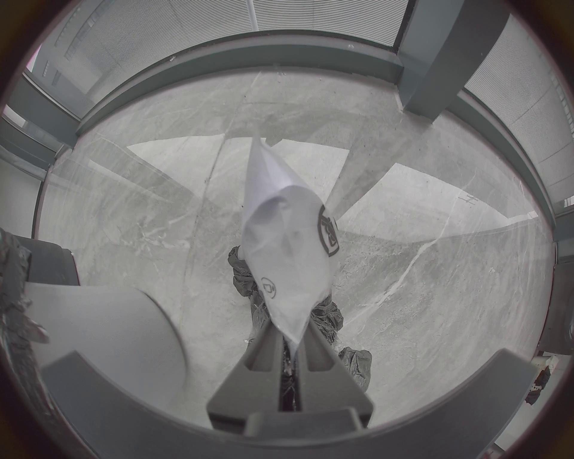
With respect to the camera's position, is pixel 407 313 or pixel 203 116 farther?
pixel 203 116

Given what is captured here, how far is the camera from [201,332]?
314 mm

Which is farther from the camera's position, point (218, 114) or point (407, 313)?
point (218, 114)

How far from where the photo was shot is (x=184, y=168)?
39.5 centimetres

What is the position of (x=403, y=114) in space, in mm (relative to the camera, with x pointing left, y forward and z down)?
(-397, 367, -393)

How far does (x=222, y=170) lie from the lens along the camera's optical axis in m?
0.379

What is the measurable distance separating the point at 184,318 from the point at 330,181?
505 mm

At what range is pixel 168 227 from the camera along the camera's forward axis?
1.205ft

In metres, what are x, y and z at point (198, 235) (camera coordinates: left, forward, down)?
(0.222, 0.355, 0.014)

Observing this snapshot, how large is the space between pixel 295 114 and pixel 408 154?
0.347 meters

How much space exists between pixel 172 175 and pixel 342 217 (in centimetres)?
50.3

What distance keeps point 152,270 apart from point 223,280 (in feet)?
0.803

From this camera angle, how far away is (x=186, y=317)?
32.3 centimetres

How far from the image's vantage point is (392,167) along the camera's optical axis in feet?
1.109

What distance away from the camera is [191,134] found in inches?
16.48

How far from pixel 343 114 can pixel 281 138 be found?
0.206 meters

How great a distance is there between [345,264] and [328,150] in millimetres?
280

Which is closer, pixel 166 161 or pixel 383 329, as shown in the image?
pixel 383 329

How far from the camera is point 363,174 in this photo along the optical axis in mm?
341

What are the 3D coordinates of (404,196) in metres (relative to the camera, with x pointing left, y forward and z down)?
(-0.294, 0.323, -0.083)

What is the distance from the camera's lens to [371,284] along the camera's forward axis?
299 mm
